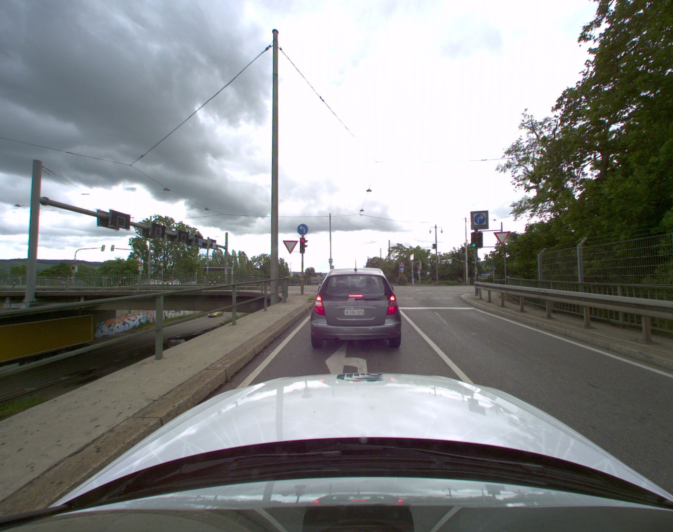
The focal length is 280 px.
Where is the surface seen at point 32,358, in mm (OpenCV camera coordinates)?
(-26124, 7879, 26279)

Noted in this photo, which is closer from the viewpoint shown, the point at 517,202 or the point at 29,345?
the point at 517,202

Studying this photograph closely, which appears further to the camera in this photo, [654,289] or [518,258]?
[518,258]

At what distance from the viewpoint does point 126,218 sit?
79.2 ft

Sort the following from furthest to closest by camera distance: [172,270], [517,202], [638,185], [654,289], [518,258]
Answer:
1. [172,270]
2. [517,202]
3. [518,258]
4. [638,185]
5. [654,289]

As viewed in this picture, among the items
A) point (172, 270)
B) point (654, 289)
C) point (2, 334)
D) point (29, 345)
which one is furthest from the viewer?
point (172, 270)

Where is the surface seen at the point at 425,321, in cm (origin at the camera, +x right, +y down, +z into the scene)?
(260, 159, 794)

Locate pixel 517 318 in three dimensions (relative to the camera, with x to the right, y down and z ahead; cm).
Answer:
(541, 152, 795)

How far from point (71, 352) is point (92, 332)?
263cm

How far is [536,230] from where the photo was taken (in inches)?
649

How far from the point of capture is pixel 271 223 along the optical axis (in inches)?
474

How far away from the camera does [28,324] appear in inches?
1013

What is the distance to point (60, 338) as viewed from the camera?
92.4 ft

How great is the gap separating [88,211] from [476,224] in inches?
1033

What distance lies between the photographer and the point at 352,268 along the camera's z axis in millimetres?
5782

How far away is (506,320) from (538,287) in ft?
9.10

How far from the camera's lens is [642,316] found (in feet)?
17.9

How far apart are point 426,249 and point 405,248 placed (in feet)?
44.3

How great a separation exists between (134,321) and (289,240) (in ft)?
142

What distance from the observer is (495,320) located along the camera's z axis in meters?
8.05

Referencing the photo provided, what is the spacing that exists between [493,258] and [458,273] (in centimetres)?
742

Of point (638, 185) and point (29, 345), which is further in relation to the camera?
point (29, 345)

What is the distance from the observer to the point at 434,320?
8.05m
